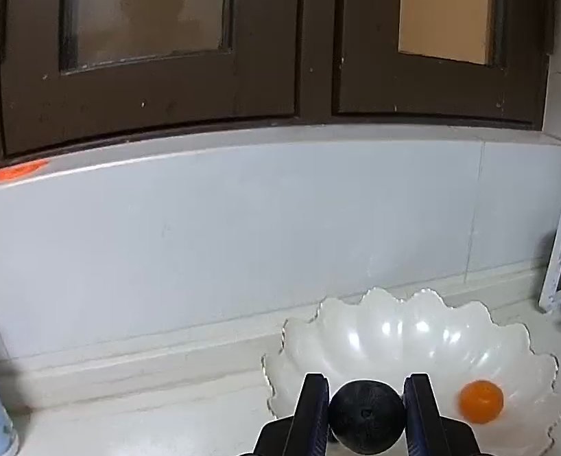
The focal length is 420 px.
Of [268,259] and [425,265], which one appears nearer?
[268,259]

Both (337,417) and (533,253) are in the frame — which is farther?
(533,253)

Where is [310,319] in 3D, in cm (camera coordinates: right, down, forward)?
(3.1, 9.8, 44.7)

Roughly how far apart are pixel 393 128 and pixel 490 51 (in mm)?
222

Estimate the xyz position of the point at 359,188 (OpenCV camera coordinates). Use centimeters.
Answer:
(8.4, -4.3, 44.9)

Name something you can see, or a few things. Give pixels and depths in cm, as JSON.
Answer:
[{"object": "round black fruit", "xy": [366, 419], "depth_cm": 10.4}, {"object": "orange fruit", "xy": [480, 402], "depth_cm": 34.1}, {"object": "white scalloped bowl", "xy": [411, 323], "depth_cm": 46.4}]

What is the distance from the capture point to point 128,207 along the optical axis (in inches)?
15.32

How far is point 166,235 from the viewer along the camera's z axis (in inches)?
16.06

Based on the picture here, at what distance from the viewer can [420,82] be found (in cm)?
49.5

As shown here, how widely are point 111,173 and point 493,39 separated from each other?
52.8 centimetres

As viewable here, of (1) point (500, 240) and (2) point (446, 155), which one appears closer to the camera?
(2) point (446, 155)

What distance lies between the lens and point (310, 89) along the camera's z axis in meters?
0.465

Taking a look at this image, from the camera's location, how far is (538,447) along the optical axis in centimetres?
25.2

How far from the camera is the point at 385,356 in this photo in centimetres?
45.3

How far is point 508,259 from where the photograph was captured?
55.2cm

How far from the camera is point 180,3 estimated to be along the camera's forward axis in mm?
410

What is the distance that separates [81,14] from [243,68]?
0.650ft

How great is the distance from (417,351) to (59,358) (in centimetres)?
41.1
